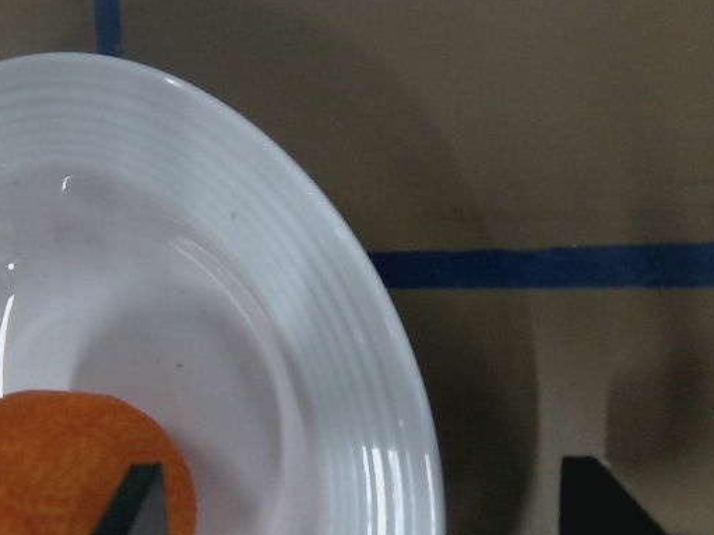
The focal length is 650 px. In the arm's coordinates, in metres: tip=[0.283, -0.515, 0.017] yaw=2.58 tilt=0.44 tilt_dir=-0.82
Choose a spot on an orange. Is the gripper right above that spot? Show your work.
Orange: at (17, 481)
Going straight down, the gripper lands at: (358, 474)
Error right in the image: about -0.067 m
Error up in the image: about 0.004 m
Image right, in the arm's axes = (cos(yaw), sin(yaw)) = (cos(2.58), sin(2.58)) = (-0.846, 0.533)
Image up, in the arm's axes = (-sin(yaw), cos(yaw)) = (-0.533, -0.846)
Move = error right * image right + error up * image up = -0.067 * (-0.846, 0.533) + 0.004 * (-0.533, -0.846) = (0.055, -0.039) m
Target = tip + move = (0.283, -0.515) + (0.055, -0.039) = (0.338, -0.554) m
Distance to move = sqrt(0.055^2 + (-0.039)^2) = 0.067 m
Lined up (within 0.02 m)? 0.067 >= 0.02, so no
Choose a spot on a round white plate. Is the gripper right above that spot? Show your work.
Round white plate: at (78, 225)
Going straight down, the gripper lands at: (358, 474)
Error right in the image: about -0.088 m
Error up in the image: about 0.064 m
Image right, in the arm's axes = (cos(yaw), sin(yaw)) = (cos(2.58), sin(2.58)) = (-0.846, 0.533)
Image up, in the arm's axes = (-sin(yaw), cos(yaw)) = (-0.533, -0.846)
Move = error right * image right + error up * image up = -0.088 * (-0.846, 0.533) + 0.064 * (-0.533, -0.846) = (0.040, -0.101) m
Target = tip + move = (0.283, -0.515) + (0.040, -0.101) = (0.323, -0.616) m
Distance to move = sqrt(0.040^2 + (-0.101)^2) = 0.109 m
Lined up (within 0.02 m)? 0.109 >= 0.02, so no
